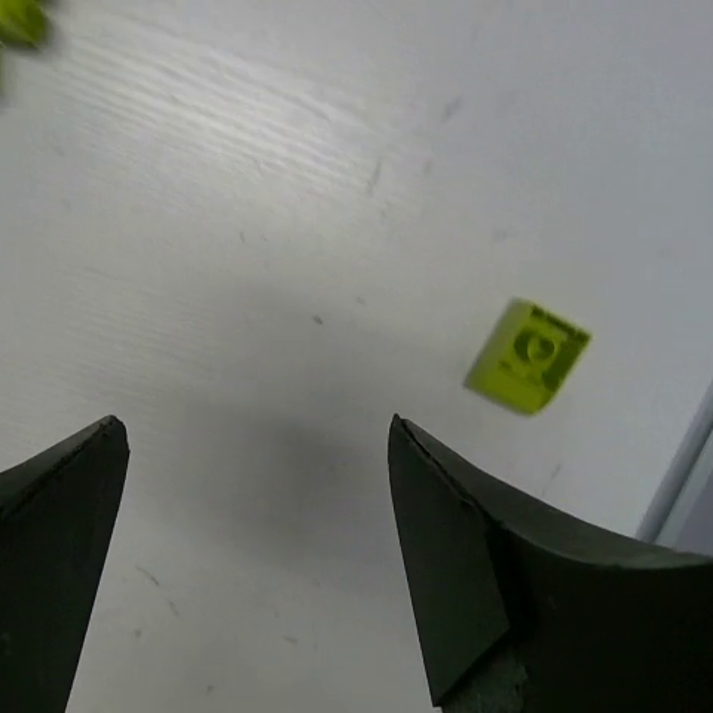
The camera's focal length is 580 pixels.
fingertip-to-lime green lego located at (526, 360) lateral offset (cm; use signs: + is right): 11.6
